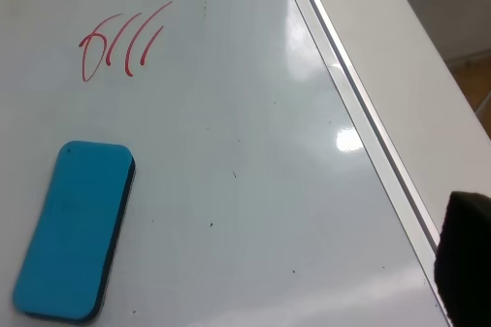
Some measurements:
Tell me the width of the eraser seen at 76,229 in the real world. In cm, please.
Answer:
5.5 cm or so.
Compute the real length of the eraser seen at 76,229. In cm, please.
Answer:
I'd put the eraser seen at 76,229 at 12.1 cm.
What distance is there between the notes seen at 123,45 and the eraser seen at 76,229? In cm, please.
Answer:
They're about 16.9 cm apart.
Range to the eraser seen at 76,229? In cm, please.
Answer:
I'd estimate 37.5 cm.
